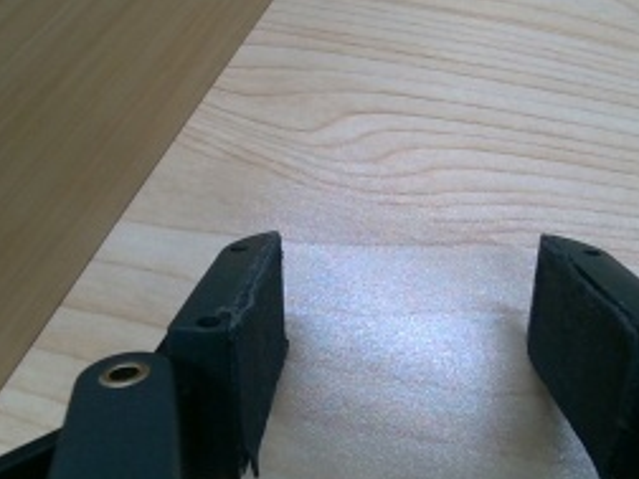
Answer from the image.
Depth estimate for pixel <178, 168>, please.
The camera is 13.3 cm from pixel <178, 168>.
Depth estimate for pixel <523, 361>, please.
The camera is 10.3 cm from pixel <523, 361>.
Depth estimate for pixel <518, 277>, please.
The camera is 11.2 cm from pixel <518, 277>.
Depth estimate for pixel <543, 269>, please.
The camera is 8.5 cm from pixel <543, 269>.
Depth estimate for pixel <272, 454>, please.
The camera is 9.7 cm from pixel <272, 454>.
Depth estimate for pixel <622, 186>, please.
The camera is 12.3 cm from pixel <622, 186>.
